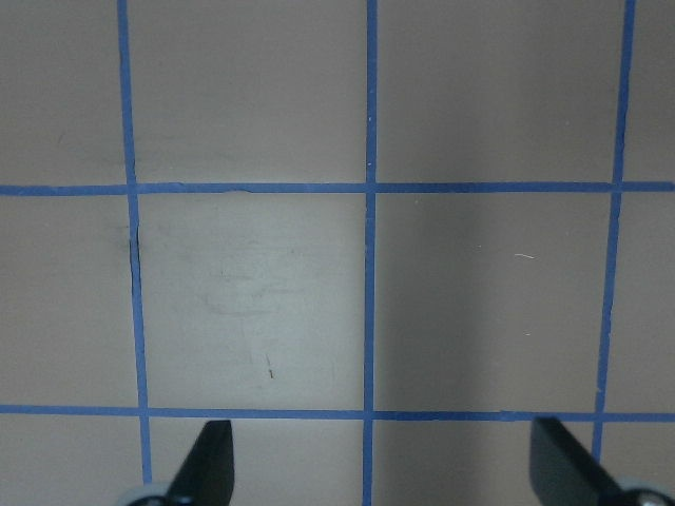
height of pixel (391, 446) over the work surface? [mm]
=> approximately 0 millimetres
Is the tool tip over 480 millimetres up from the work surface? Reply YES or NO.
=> NO
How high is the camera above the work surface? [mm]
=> approximately 490 millimetres
